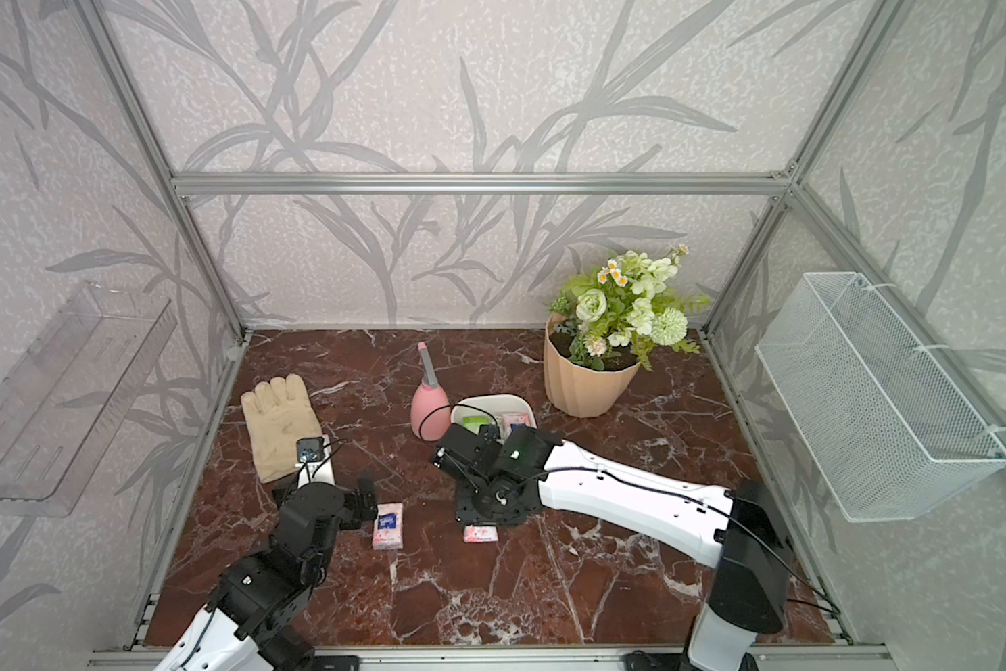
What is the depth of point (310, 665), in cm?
67.2
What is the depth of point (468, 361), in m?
1.164
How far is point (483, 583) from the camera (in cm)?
84.9
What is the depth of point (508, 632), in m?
0.799
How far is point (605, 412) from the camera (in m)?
1.066
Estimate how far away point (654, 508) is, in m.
0.486
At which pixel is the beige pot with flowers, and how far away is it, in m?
(589, 367), 0.924 m
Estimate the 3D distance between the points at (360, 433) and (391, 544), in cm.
26.1
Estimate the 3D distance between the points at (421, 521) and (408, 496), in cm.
5.6
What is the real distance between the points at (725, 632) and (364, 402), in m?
0.767
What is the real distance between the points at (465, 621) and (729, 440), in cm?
65.3
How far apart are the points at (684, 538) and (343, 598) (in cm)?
58.7
